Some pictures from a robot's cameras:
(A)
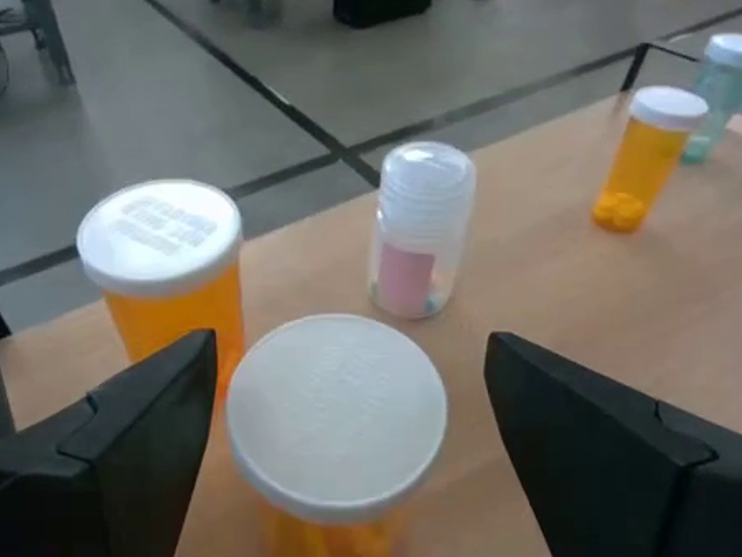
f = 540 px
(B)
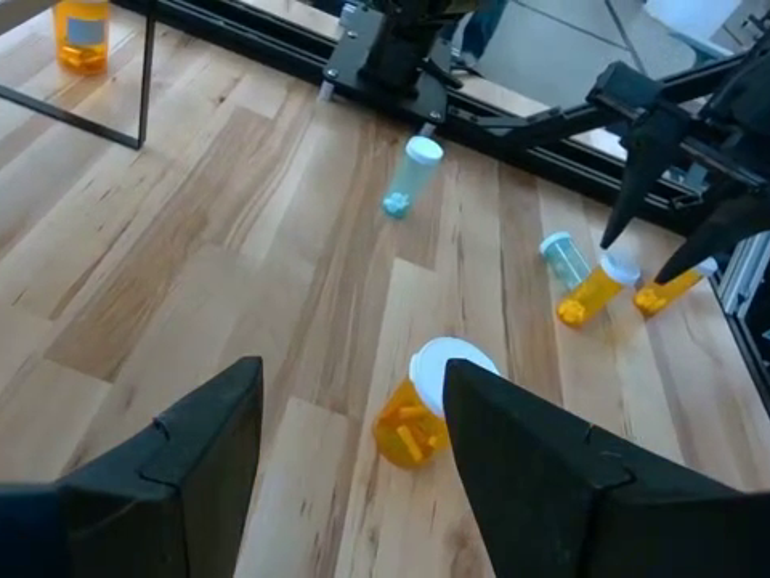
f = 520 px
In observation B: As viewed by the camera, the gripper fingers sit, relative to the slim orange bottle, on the right.
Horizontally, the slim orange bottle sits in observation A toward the right.
